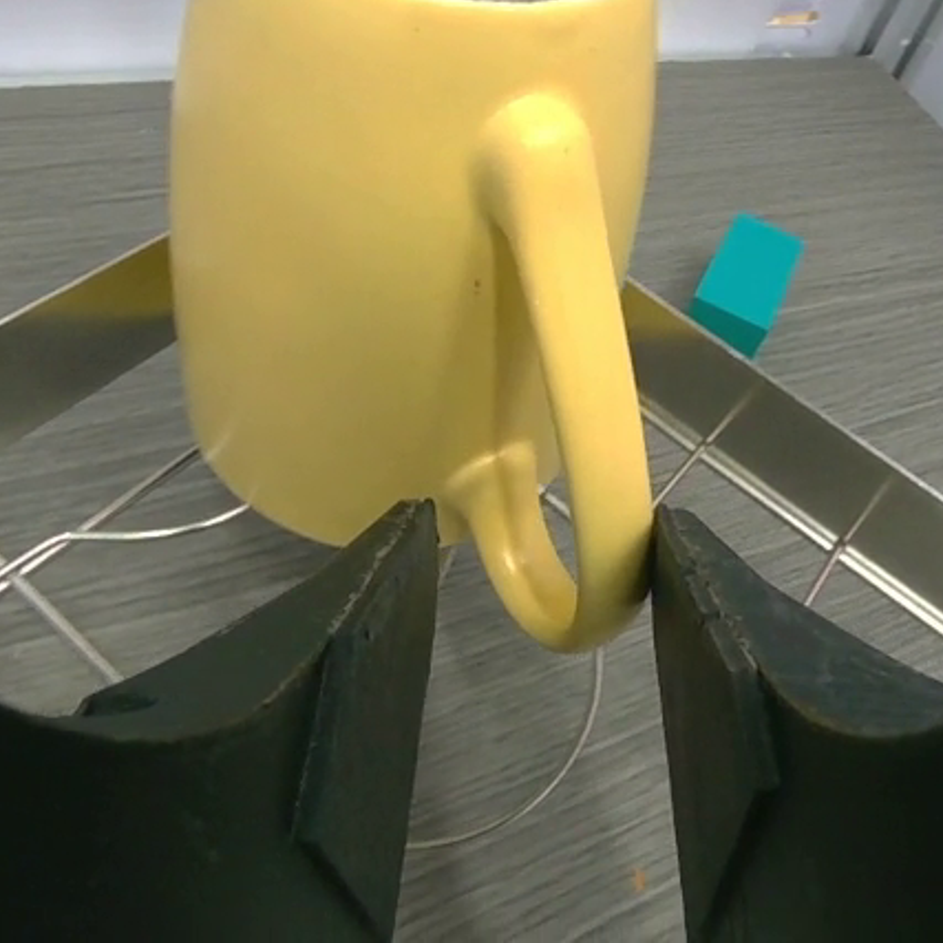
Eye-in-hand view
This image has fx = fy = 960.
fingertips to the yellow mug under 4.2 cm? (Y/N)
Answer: N
